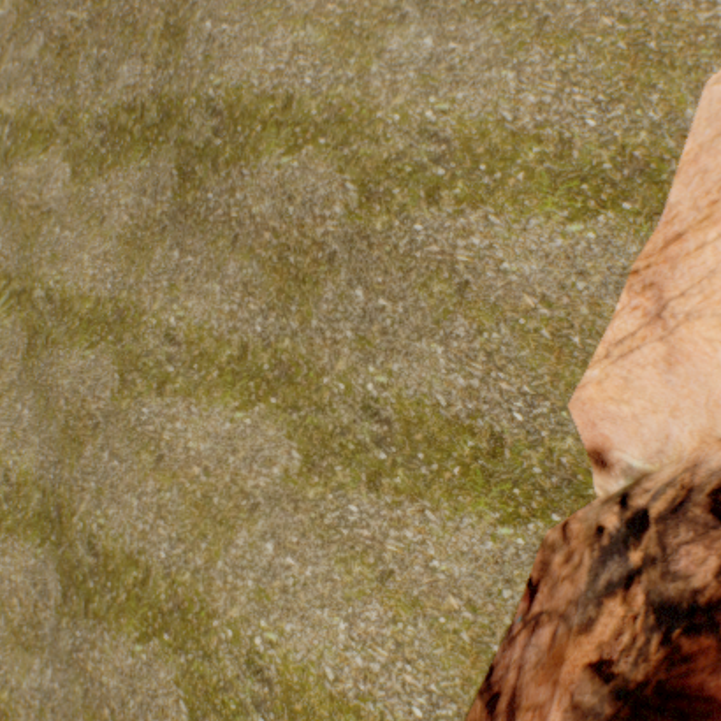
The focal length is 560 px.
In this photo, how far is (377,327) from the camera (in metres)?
6.51

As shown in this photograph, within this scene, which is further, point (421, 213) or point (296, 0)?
point (296, 0)

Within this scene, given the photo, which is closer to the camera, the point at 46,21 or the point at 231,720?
the point at 231,720

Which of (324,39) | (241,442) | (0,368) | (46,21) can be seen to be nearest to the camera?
(241,442)

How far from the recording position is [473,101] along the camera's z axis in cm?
673

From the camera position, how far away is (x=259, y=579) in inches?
231

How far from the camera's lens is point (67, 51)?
10.9m

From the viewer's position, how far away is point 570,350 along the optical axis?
5.72 meters

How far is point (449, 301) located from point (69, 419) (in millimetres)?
5957

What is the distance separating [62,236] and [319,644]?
27.1 ft

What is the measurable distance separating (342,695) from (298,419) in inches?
119

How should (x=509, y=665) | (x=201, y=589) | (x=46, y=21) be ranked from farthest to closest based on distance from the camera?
(x=46, y=21), (x=201, y=589), (x=509, y=665)

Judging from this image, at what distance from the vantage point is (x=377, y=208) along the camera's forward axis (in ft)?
21.9

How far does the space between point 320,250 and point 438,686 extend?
4953 millimetres

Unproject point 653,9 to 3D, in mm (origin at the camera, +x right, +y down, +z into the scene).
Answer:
(2968, -3522, 6372)

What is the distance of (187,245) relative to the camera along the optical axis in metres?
8.26

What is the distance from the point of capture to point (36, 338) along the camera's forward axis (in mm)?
9666

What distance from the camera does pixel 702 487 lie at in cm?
436

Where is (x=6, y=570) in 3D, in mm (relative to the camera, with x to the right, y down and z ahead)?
(-5685, 3379, 8418)

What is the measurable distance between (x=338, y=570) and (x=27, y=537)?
5.78 m

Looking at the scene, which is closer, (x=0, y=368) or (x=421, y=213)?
(x=421, y=213)

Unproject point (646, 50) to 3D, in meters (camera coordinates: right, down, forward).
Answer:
(2.87, -3.08, 6.26)

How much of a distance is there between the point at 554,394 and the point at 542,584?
1841 mm
